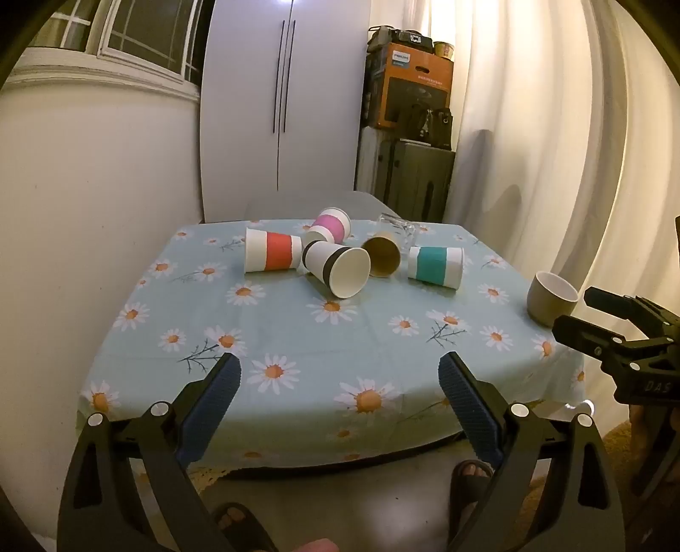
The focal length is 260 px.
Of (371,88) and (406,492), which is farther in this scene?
(371,88)

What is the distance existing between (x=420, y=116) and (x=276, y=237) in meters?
1.115

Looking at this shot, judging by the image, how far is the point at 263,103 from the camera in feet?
4.027

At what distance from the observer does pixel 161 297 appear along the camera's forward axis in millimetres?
336

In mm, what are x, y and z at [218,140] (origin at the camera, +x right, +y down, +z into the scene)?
(-742, -868, 1285)

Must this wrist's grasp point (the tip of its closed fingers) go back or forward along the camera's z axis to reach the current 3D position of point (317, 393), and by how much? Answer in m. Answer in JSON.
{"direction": "forward", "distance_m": 0.111}

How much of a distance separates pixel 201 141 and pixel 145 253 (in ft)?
2.860

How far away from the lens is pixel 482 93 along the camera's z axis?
33.82 inches

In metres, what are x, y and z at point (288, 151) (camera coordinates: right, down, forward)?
(-0.325, -0.807, 1.433)

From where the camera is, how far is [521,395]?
0.330m

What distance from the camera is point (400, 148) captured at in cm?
113.1

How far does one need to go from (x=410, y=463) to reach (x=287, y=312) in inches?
19.62

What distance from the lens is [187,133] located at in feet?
3.581

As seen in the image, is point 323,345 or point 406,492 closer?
point 323,345

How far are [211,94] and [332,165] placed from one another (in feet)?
3.000

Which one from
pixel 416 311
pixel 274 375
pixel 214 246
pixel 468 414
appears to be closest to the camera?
pixel 468 414

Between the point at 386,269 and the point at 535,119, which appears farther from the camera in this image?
the point at 535,119

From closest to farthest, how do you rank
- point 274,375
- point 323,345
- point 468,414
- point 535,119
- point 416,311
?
1. point 468,414
2. point 274,375
3. point 323,345
4. point 416,311
5. point 535,119

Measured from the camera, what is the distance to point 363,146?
1474mm

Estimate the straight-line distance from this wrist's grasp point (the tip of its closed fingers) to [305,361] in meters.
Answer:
0.159

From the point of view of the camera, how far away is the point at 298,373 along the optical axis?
0.854 ft

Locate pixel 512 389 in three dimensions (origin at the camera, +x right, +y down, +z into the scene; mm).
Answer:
(253, 156, 306)

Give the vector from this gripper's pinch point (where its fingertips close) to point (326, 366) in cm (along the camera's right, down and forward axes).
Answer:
(-1.6, 5.3, 14.3)

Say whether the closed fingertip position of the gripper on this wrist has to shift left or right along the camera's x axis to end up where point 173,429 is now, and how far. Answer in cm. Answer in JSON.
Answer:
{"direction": "left", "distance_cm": 5.2}

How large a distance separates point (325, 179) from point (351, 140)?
0.992ft

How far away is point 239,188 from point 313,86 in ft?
2.579

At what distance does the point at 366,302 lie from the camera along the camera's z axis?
376mm
